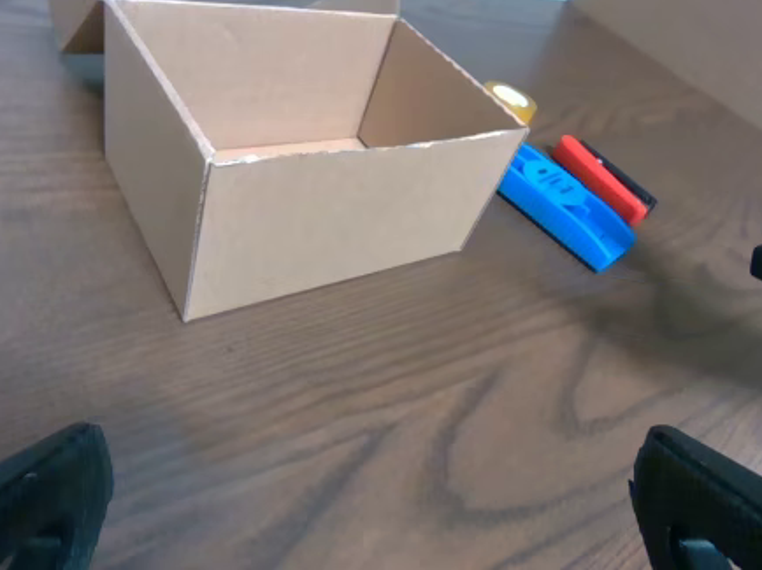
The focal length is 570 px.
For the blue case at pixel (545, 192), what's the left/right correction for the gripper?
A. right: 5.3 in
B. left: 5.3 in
A
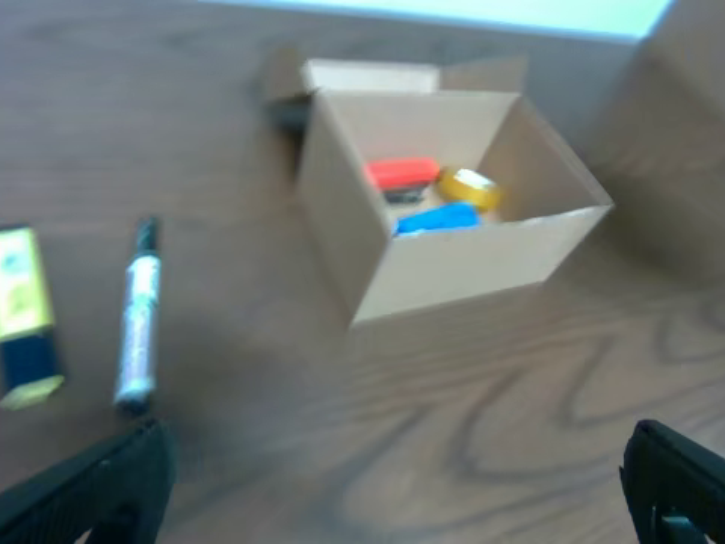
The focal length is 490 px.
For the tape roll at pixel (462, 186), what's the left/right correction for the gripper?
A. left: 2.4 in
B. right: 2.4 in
B
